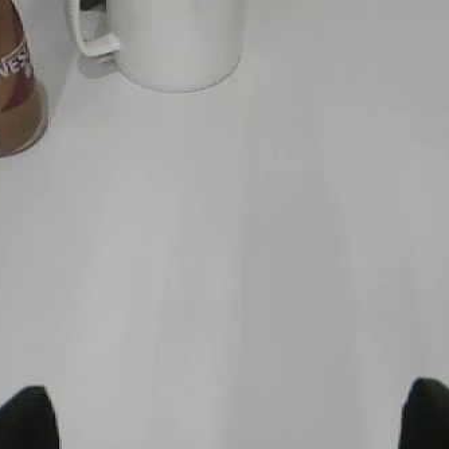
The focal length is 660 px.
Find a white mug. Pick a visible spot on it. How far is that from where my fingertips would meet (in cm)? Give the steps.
Where the fingertips would meet: pixel (234, 435), depth ≈ 12.1 cm
White mug: pixel (171, 45), depth ≈ 39.7 cm
Forward = object depth - fingertip depth = 39.7 - 12.1 = 27.6 cm
Right of the fingertips ≈ -4.0 cm
Down from the fingertips ≈ -17.6 cm
Straight-line distance = √(forward² + right² + down²) = √(27.6² + (-4.0)² + (-17.6)²) = 33.0 cm
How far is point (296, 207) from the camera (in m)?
0.37
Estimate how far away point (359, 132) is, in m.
0.40
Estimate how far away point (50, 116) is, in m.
0.40
